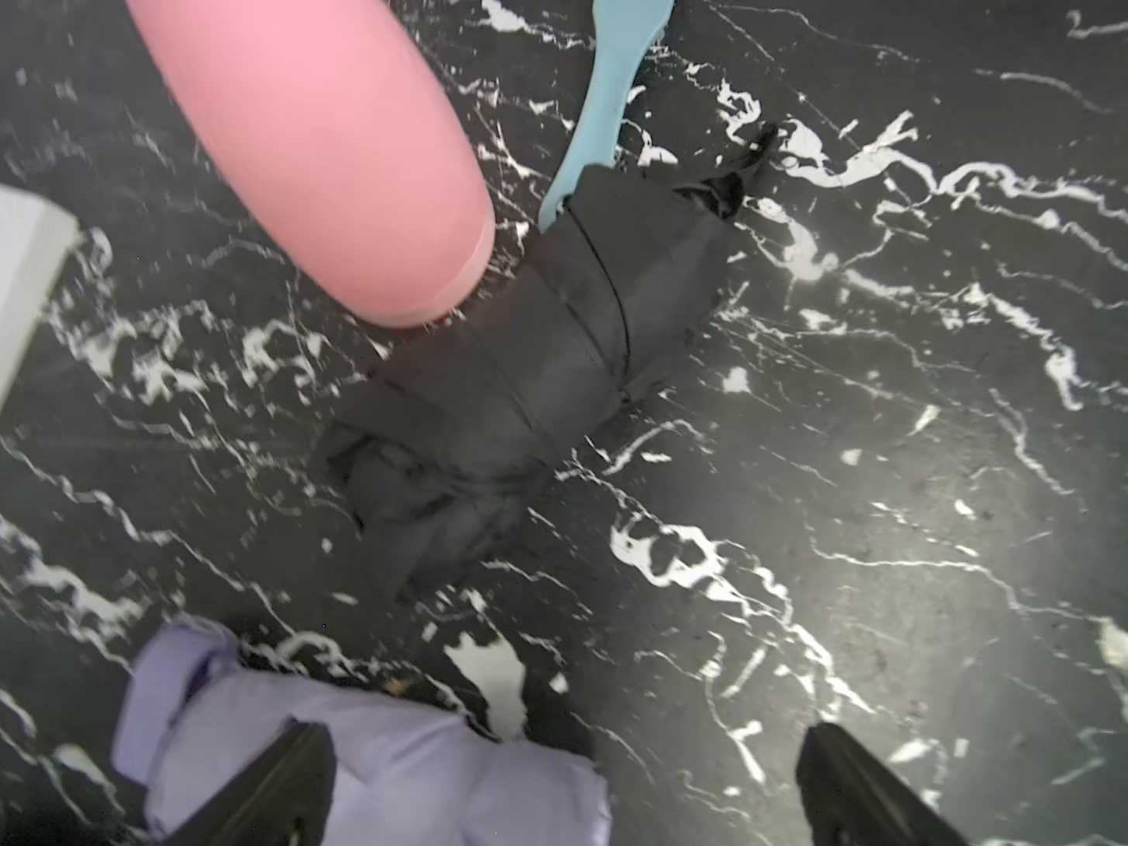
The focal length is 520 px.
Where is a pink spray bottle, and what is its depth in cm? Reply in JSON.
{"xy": [306, 89], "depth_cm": 13.4}
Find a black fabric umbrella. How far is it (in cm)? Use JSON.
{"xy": [446, 442], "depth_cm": 15.6}
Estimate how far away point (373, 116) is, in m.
0.15
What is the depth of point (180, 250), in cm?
25.4
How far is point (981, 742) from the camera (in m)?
0.18
